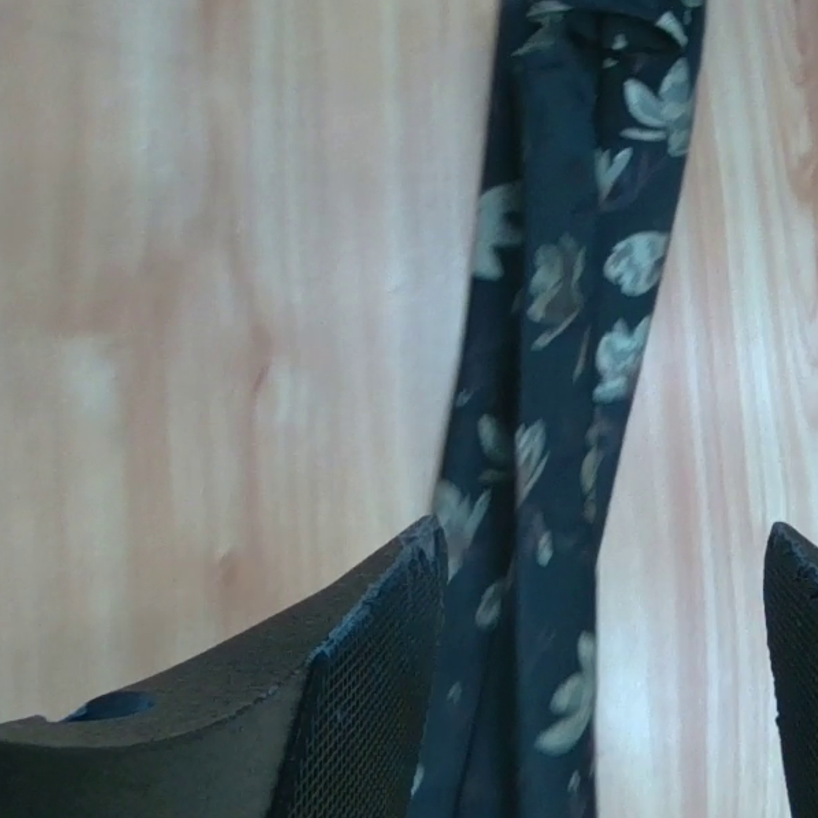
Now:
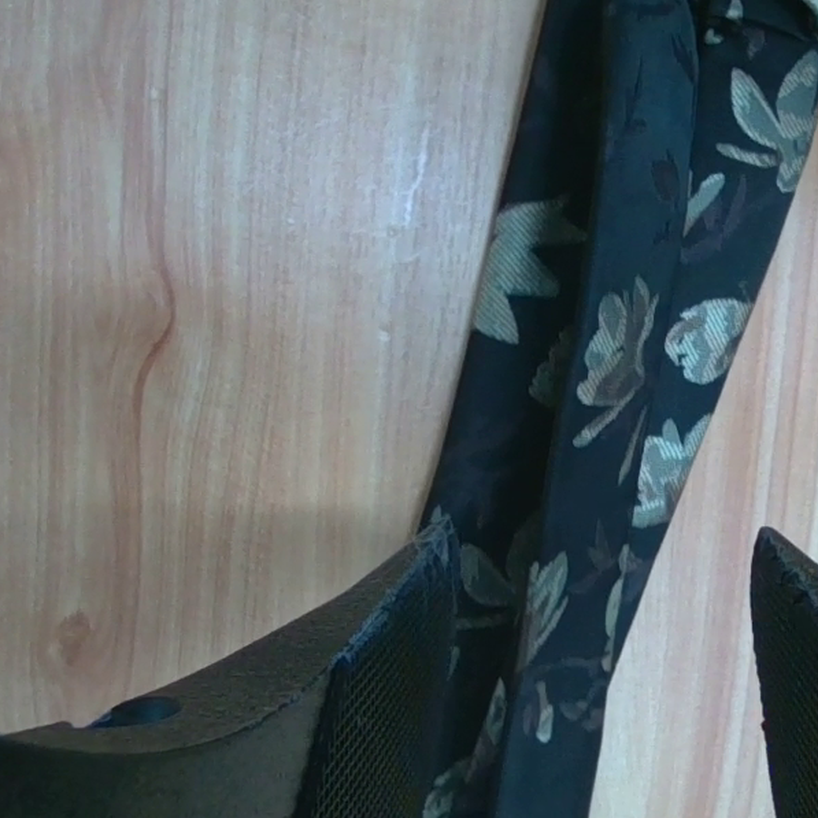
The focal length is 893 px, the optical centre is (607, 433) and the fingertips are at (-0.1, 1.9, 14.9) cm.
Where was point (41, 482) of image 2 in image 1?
[200, 471]
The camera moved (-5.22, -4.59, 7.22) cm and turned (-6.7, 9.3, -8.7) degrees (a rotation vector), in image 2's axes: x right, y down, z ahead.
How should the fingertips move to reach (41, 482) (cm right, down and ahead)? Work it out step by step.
Same point in image 1: (200, 471)
Lens distortion: small
With the camera's turn undone = (200, 471) rotated by (6.7, -9.3, 8.7) degrees = (13, 285)
Disparity in y = 285 - 482 = -197 px
Pixels from centre = 285 - 433 = -148 px
Depth = (focal length * move down - pixels from centre * move ahead) / disparity = (893 * (-4.59) - (-148) * 7.22) / (-197) = (-4098.87 - (-1068.56)) / (-197) = -3030.31 / (-197) = 15.4 cm
Right of the camera = (x - centre x) * depth / focal length = (41 - 607) * 15.4 / 893 = -9.8 cm
Down from the camera = (y - centre y) * depth / focal length = (482 - 433) * 15.4 / 893 = 0.8 cm
Offset = (right, down, depth) - fingertips = (-9.8, 0.8, 15.4) - (-0.1, 1.9, 14.9) = (-9.7, -1.1, 0.5) cm
Is that point where the fingertips would close? no
